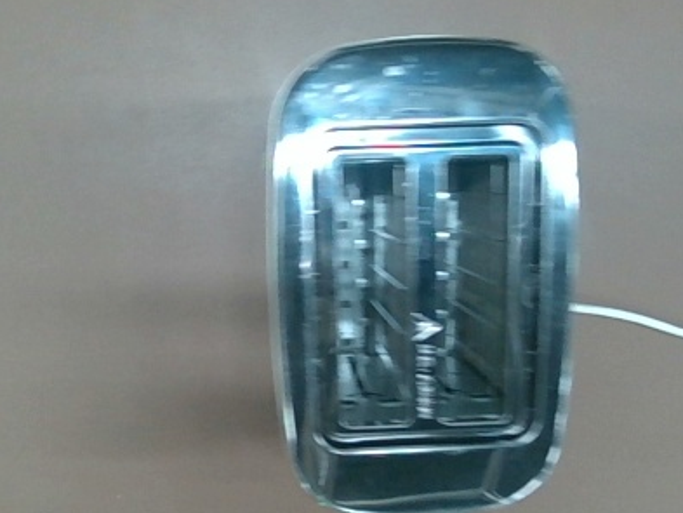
(1) How far apart, point to point, are the spot at pixel x=666, y=280 and the spot at pixel x=53, y=91? [cm] Format: JSON
Solution: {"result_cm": 50}
(2) Report the point-to-point distance between the spot at pixel x=278, y=506 and the spot at pixel x=537, y=178. [cm] Format: JSON
Solution: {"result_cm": 35}
(3) closest to cam between the spot at pixel x=464, y=270 and the spot at pixel x=148, y=374? Format: JSON
Solution: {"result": "spot at pixel x=464, y=270"}
